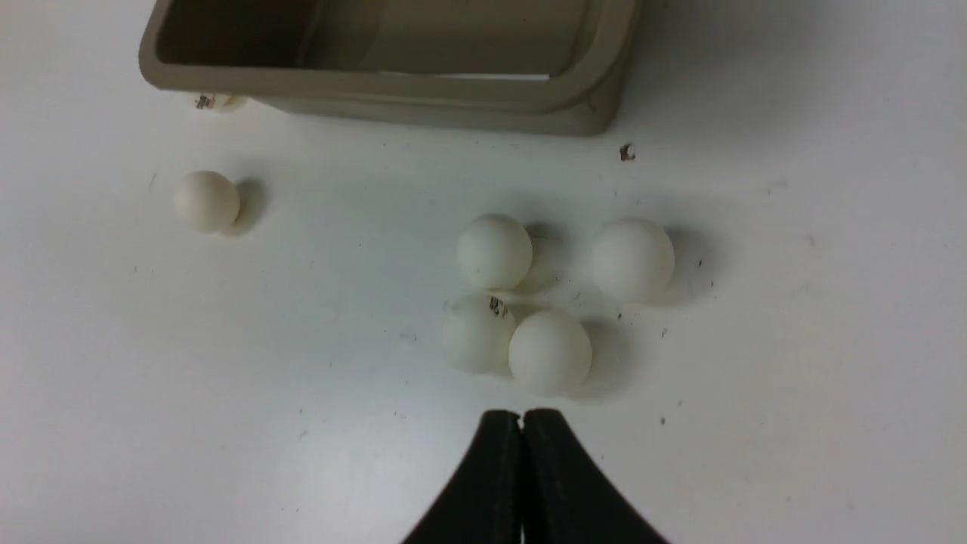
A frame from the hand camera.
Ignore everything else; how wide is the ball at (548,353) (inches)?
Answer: 1.6 in
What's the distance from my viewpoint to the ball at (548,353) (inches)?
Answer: 12.5 in
